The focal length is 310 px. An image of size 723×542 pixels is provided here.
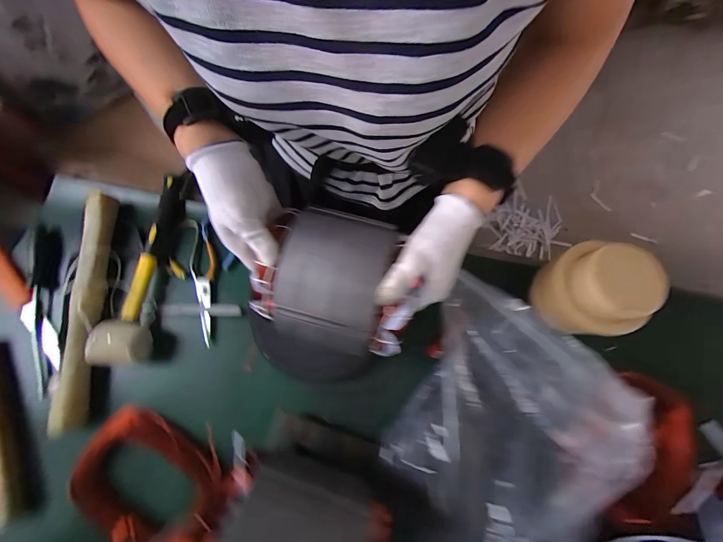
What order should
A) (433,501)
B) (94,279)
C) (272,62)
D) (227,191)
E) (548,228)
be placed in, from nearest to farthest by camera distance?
(272,62) → (227,191) → (433,501) → (94,279) → (548,228)

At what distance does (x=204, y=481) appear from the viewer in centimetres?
34.8

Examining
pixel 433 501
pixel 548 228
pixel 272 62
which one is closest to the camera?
pixel 272 62

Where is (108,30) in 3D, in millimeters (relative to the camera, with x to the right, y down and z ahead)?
(-225, -214, 272)

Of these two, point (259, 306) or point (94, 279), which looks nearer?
point (259, 306)

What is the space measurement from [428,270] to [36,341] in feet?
1.836

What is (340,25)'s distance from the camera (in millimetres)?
174

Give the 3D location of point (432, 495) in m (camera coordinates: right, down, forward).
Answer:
(0.071, 0.226, 0.308)

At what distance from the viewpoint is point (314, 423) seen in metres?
0.386

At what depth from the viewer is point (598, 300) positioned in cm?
34.2

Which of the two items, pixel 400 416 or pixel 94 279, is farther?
pixel 94 279

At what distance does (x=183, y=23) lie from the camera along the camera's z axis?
19.1 centimetres

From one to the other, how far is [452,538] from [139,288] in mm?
481

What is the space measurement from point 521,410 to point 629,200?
6.294 feet

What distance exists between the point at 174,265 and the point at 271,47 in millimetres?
376

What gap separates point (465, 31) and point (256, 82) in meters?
0.134

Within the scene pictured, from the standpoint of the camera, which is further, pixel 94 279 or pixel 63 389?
pixel 94 279

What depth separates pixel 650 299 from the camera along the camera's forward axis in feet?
1.104

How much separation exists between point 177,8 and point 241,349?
1.181 feet

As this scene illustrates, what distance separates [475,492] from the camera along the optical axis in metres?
0.301

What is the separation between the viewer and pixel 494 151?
28.0 cm

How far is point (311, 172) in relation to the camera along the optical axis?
0.422m

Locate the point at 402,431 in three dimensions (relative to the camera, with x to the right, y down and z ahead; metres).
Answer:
(0.050, 0.193, 0.369)
